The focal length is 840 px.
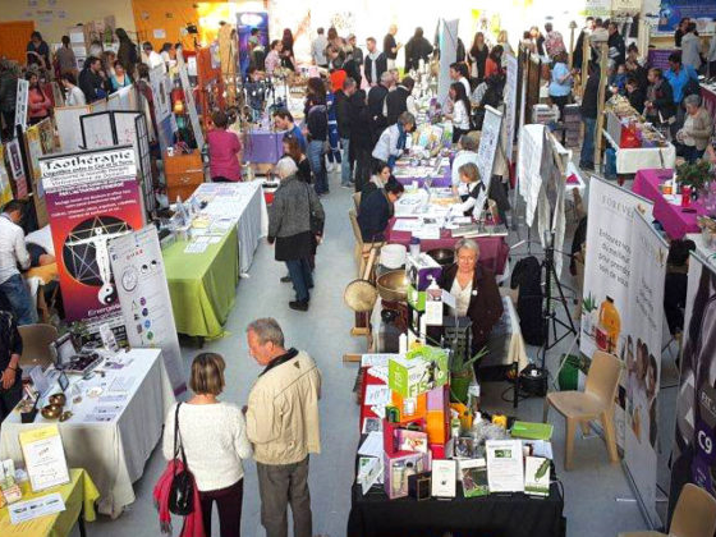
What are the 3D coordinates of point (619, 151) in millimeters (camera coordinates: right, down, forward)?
(3162, -1415, 10118)

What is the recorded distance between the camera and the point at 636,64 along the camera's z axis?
541 inches

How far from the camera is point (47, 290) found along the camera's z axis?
22.8 feet

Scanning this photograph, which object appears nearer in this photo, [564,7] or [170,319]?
[170,319]

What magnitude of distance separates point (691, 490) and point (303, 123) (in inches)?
364

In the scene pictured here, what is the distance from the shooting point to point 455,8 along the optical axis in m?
20.0

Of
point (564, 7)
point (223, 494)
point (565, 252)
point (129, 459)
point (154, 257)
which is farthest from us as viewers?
point (564, 7)

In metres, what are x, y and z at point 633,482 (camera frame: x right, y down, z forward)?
(1.61, 1.25, 4.90)

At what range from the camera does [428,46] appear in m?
16.7

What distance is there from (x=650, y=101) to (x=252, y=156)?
6.20 meters

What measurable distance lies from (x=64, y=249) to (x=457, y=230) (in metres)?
3.17

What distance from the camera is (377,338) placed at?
5863 millimetres

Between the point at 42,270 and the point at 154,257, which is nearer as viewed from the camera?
the point at 154,257

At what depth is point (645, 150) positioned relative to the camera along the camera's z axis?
1002cm

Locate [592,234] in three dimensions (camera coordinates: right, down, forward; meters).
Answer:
(1.52, -0.22, 5.41)

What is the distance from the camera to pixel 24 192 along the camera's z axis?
9619 millimetres

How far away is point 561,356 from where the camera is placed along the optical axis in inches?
258

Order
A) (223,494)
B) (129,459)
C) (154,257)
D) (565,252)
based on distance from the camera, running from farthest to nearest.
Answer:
(565,252) → (154,257) → (129,459) → (223,494)

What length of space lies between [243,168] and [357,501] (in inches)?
305

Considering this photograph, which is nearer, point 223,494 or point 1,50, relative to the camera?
point 223,494

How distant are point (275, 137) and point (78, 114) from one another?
2.53m

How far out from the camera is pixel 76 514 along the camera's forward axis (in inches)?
164

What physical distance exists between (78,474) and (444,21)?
10892 mm
